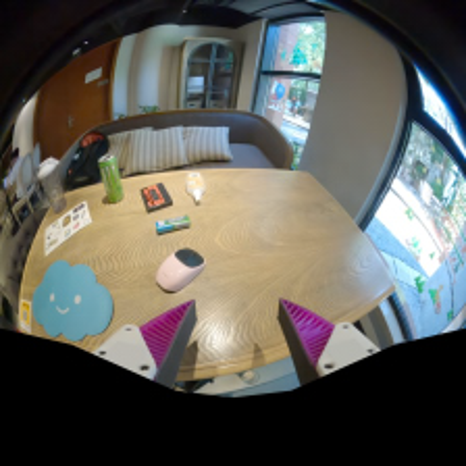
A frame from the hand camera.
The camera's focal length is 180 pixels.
[request] Ignore everything else; how wide is the white mouse at (182, 267)?
[reply] around 0.062 m
[request] Who's farther from the camera here, the white mouse at (182, 267) or the green bottle at (111, 177)?
[reply] the green bottle
[request] Which of these is closer to the viewer: the sofa at (248, 154) or the wooden table at (271, 240)?
[reply] the wooden table
[request] Quick check: how far is the dark small book at (157, 198) from the wooden table at (271, 240)?
[reply] around 0.337 m
